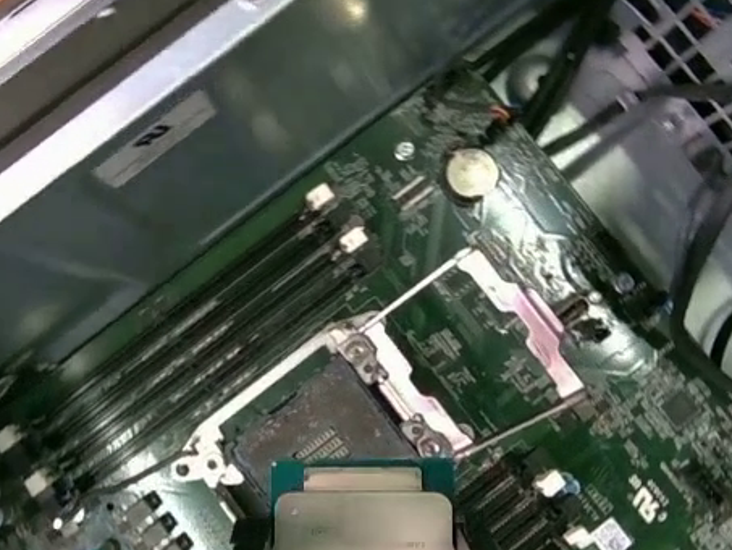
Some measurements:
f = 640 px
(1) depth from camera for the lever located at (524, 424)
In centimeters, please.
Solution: About 25.2 centimeters.
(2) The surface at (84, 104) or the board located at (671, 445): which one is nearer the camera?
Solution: The surface at (84, 104), I think.
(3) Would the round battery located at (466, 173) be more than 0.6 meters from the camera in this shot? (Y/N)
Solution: N
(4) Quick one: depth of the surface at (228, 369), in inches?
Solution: That's 9.7 inches.
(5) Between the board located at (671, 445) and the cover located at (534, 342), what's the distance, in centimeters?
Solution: Straight line: 6.7 centimeters.
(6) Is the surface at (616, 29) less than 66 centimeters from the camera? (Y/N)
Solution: Y
